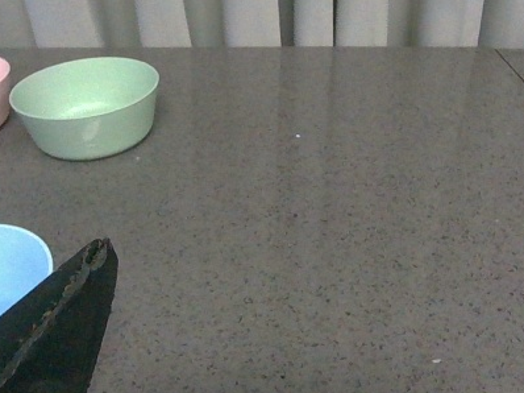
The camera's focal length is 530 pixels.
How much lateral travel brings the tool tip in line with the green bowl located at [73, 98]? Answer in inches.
Roughly 7.4in to the left for the green bowl located at [73, 98].
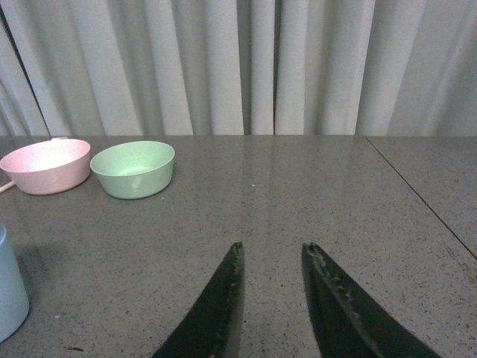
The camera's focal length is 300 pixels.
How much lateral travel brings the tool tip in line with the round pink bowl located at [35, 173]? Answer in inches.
Roughly 11.1in to the left for the round pink bowl located at [35, 173].
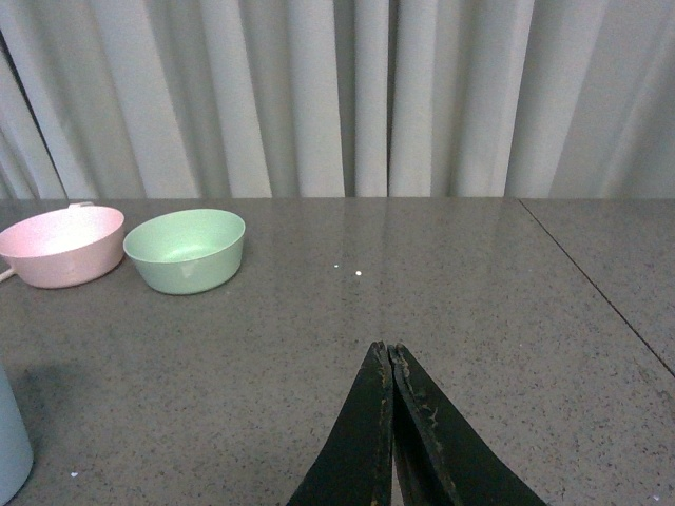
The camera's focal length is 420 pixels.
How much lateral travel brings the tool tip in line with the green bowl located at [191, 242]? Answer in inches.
Roughly 6.9in to the left for the green bowl located at [191, 242].
